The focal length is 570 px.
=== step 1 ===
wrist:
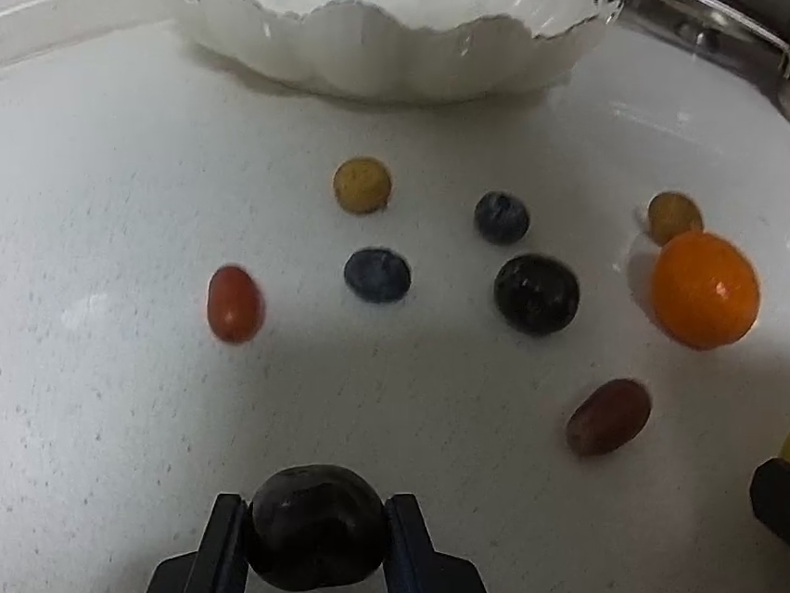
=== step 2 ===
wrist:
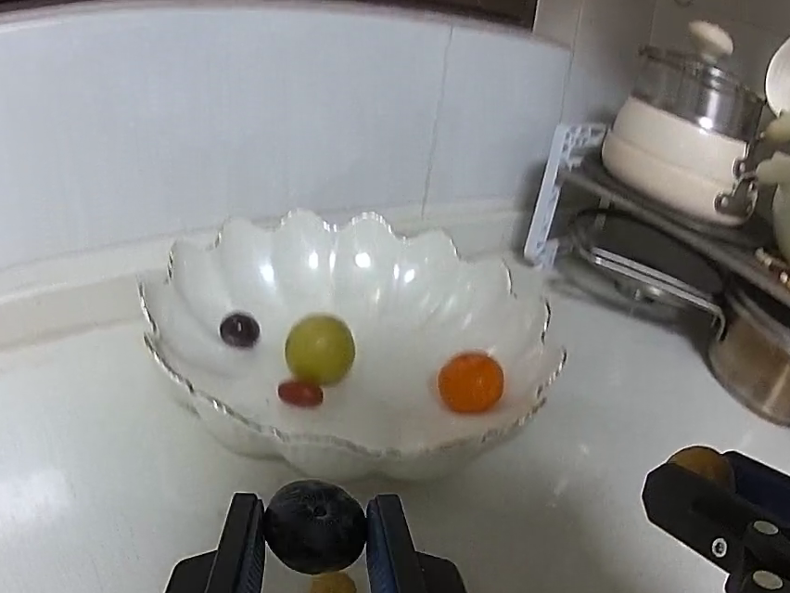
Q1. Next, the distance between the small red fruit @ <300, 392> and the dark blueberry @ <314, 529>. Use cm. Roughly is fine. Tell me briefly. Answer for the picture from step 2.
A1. Best guess: 26 cm.

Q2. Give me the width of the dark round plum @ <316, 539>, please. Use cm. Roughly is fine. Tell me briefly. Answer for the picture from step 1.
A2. Around 3 cm across.

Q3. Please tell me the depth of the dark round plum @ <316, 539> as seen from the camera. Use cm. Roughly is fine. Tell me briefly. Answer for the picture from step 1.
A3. Close to 10 cm.

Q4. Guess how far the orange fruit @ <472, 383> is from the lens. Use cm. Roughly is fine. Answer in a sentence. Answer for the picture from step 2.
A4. It's about 37 cm away.

